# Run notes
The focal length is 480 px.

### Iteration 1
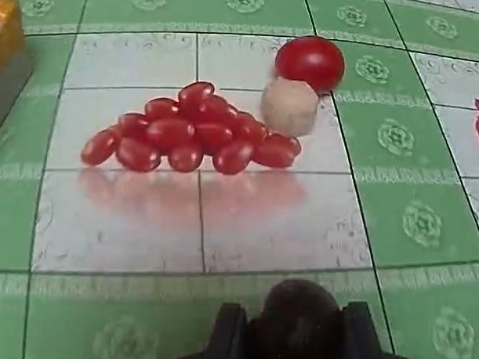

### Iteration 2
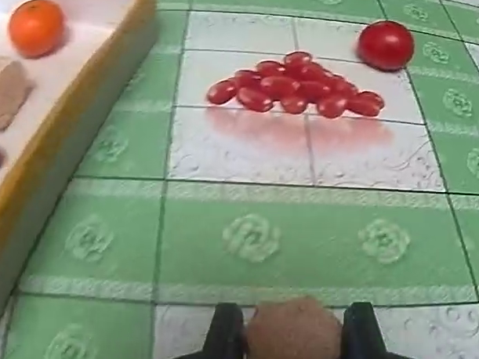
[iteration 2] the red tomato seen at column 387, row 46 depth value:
267 mm.
